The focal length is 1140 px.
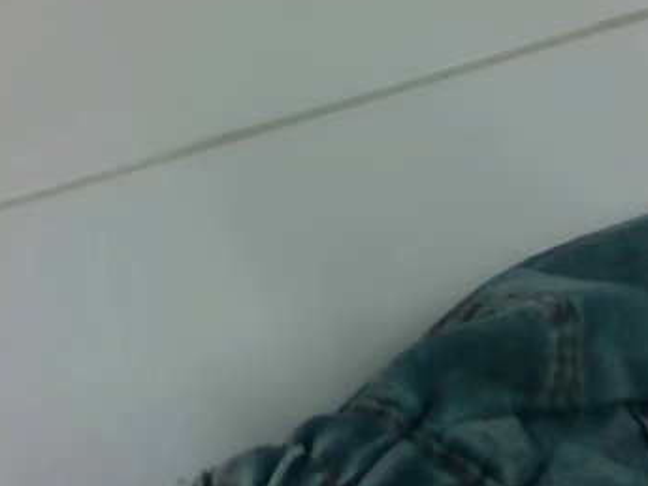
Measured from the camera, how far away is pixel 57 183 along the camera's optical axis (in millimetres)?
331

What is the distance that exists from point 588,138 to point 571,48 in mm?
45

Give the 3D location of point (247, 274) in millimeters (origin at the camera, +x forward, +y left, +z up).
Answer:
(313, 21, -8)

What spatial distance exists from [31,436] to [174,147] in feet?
0.358

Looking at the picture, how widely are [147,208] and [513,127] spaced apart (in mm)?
118

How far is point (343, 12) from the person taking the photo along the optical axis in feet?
1.312

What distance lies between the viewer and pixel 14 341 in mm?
290

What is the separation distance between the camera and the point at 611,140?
365 millimetres

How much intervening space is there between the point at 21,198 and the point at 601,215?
167 millimetres

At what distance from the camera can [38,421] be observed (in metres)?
0.274

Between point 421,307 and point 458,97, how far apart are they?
9.1 centimetres

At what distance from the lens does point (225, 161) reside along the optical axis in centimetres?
34.4

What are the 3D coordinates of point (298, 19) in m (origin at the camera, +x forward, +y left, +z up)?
(0.394, 0.009, 0.075)

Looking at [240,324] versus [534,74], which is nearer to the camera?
[240,324]

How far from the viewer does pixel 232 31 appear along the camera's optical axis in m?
0.387

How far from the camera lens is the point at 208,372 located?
289 millimetres

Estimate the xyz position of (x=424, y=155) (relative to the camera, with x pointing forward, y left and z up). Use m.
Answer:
(0.353, -0.030, 0.026)

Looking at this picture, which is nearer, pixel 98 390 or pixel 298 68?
pixel 98 390

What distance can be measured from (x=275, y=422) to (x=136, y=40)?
0.157 m

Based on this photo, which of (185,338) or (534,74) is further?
(534,74)

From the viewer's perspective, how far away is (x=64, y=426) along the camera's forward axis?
274 millimetres
